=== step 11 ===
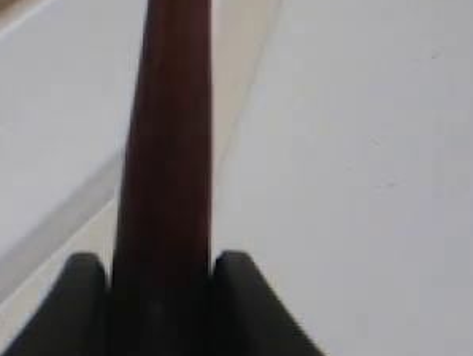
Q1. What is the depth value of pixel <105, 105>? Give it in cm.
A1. 39.3 cm

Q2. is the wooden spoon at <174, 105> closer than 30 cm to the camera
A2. Yes

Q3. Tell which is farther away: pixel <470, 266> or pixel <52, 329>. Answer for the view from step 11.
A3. Pixel <470, 266>

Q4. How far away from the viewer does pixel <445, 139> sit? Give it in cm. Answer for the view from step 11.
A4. 50.0 cm

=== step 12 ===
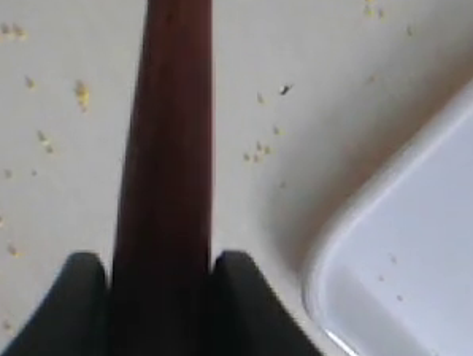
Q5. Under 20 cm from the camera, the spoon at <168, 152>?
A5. Yes

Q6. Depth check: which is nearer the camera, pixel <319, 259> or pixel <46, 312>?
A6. Pixel <46, 312>

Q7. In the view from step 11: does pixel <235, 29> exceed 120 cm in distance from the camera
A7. No

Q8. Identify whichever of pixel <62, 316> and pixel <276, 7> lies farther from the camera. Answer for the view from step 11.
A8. Pixel <276, 7>

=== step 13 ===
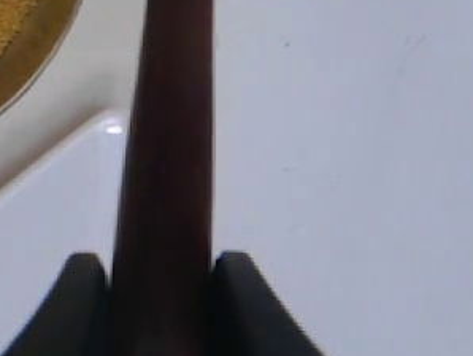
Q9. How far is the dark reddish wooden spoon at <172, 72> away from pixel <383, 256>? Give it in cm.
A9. 50.7 cm

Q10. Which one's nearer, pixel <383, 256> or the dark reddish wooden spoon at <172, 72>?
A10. The dark reddish wooden spoon at <172, 72>

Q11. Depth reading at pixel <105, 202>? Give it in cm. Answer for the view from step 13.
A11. 55.2 cm

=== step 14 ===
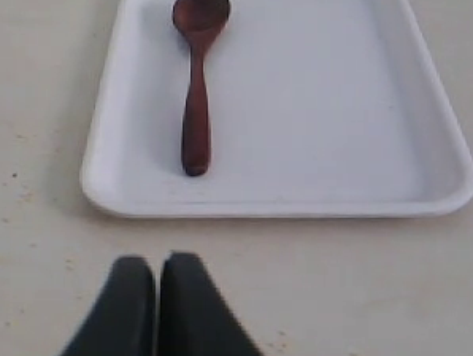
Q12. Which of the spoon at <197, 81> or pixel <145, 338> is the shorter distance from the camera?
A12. Pixel <145, 338>

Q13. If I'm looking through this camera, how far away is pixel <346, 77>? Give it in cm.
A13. 48.1 cm

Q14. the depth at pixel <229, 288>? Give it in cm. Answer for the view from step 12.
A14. 10.5 cm

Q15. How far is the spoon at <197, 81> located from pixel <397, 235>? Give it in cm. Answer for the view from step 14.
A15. 15.4 cm

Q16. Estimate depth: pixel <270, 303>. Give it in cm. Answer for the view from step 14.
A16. 35.0 cm

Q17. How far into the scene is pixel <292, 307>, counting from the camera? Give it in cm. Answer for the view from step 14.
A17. 34.8 cm

